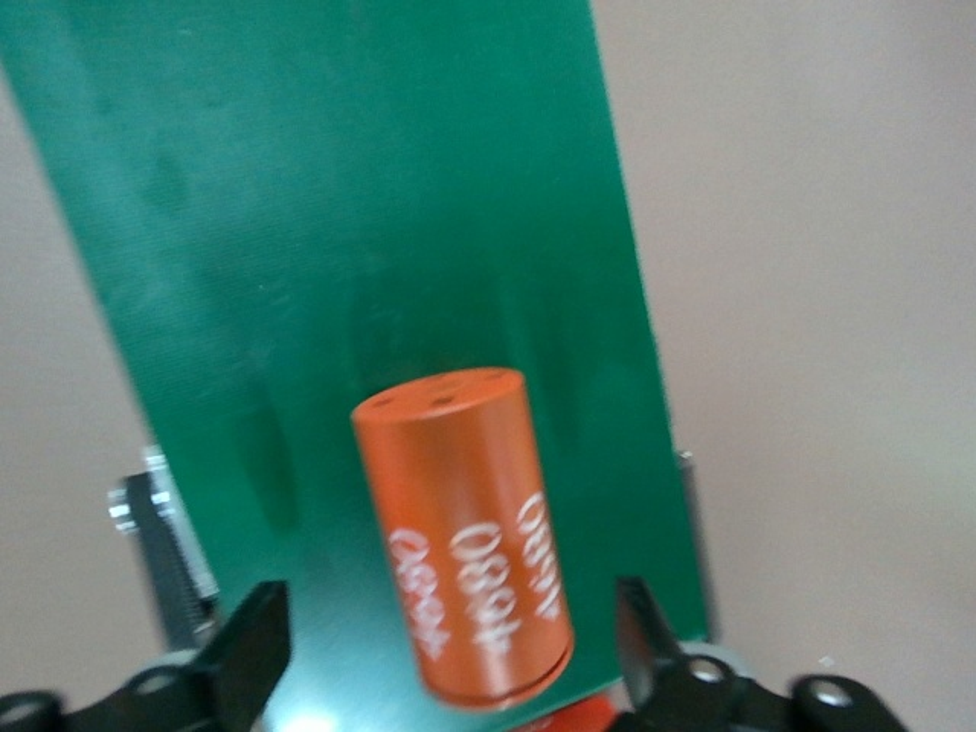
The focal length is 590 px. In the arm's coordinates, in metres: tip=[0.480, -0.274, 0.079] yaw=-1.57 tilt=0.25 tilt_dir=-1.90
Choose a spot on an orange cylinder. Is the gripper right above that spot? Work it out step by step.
Orange cylinder: pixel (465, 534)
Where the gripper would land: (455, 595)
Error right in the image ≈ 0.000 m
Error up in the image ≈ 0.027 m
Image right, in the arm's axes = (cos(yaw), sin(yaw)) = (cos(-1.57), sin(-1.57)) = (0.001, -1.000)
Image up, in the arm's axes = (-sin(yaw), cos(yaw)) = (1.000, 0.001)
Move = error right × image right + error up × image up = 0.000 × (0.001, -1.000) + 0.027 × (1.000, 0.001) = (0.027, 0.000) m
New position = tip + move = (0.480, -0.274) + (0.027, 0.000) = (0.507, -0.274) m
Length of the move = √(0.027² + 0.000²) = 0.027 m
Lined up (within 0.02 m)? 0.027 ≥ 0.02, so no
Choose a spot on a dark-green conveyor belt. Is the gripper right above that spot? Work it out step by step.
Dark-green conveyor belt: pixel (383, 229)
Where the gripper would land: (455, 595)
Error right in the image ≈ -0.014 m
Error up in the image ≈ 0.101 m
Image right, in the arm's axes = (cos(yaw), sin(yaw)) = (cos(-1.57), sin(-1.57)) = (0.001, -1.000)
Image up, in the arm's axes = (-sin(yaw), cos(yaw)) = (1.000, 0.001)
Move = error right × image right + error up × image up = -0.014 × (0.001, -1.000) + 0.101 × (1.000, 0.001) = (0.101, 0.014) m
New position = tip + move = (0.480, -0.274) + (0.101, 0.014) = (0.581, -0.260) m
Length of the move = √(0.101² + 0.014²) = 0.102 m
Lined up (within 0.02 m)? 0.102 ≥ 0.02, so no
